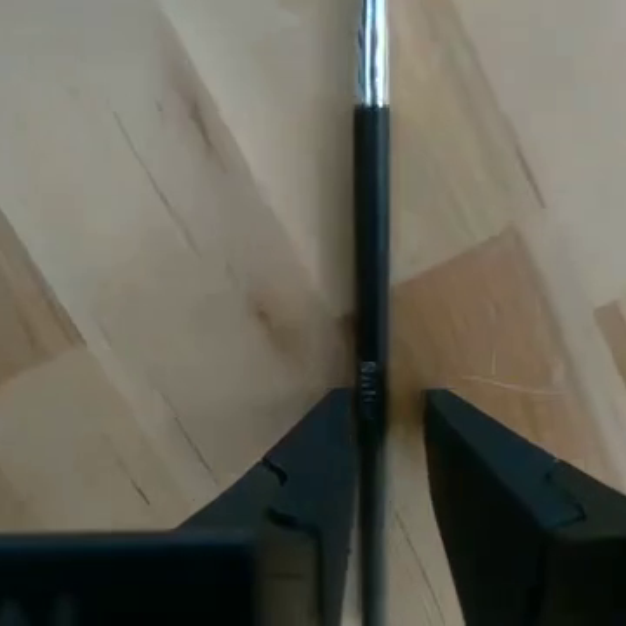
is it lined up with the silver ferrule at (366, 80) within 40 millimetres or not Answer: nope
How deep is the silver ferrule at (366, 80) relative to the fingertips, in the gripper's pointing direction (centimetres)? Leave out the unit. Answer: 0.5
